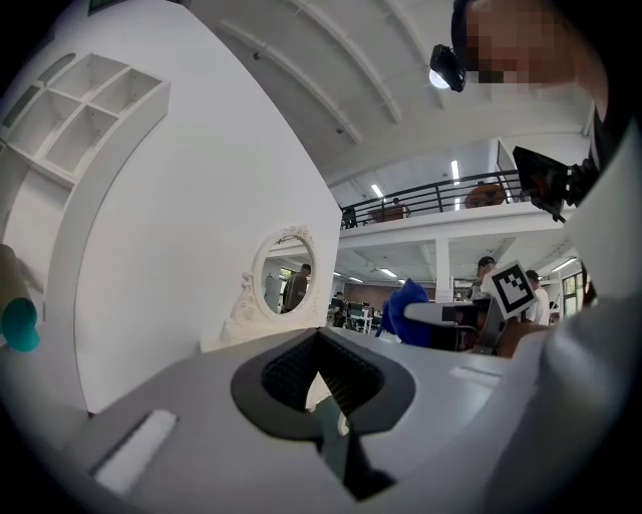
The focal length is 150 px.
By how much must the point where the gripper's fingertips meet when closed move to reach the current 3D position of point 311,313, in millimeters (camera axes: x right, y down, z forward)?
(-54, 413, 1040)

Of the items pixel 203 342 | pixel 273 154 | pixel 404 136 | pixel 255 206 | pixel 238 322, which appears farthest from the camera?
pixel 404 136

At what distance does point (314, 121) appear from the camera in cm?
382.8

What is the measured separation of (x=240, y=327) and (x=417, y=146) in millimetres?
5191

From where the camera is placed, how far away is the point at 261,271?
886 mm

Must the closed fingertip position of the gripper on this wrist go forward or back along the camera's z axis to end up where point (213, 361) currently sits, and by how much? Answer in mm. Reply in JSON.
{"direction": "back", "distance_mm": 52}

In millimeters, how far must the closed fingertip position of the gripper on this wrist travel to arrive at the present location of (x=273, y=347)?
46

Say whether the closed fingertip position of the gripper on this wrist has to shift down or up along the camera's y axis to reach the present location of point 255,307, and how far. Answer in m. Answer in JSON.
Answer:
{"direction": "down", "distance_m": 0.265}

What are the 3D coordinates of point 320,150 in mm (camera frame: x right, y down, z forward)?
(116, -3715, 4771)

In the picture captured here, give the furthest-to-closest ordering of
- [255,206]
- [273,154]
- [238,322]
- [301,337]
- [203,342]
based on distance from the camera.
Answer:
[273,154] → [255,206] → [238,322] → [203,342] → [301,337]

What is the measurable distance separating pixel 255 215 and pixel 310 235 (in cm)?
43.7

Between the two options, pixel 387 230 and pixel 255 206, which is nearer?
pixel 255 206

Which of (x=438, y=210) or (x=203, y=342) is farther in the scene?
(x=438, y=210)

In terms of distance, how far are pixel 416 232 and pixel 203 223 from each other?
3133mm

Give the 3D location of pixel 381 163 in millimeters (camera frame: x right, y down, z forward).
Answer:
(1866, -2656, 3823)

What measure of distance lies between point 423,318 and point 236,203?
995 mm

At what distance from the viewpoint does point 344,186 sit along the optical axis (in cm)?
538.0

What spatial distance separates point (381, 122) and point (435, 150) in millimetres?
1867

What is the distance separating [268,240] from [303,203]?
0.48 meters

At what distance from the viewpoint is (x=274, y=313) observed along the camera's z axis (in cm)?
92.2

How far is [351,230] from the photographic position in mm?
3656

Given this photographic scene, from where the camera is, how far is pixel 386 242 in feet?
9.78

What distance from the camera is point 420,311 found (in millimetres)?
174

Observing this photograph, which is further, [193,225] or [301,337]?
[193,225]

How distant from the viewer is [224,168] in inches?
30.25

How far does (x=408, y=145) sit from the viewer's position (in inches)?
130.82

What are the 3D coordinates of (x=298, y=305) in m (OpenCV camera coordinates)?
(-0.146, 0.396, 1.136)
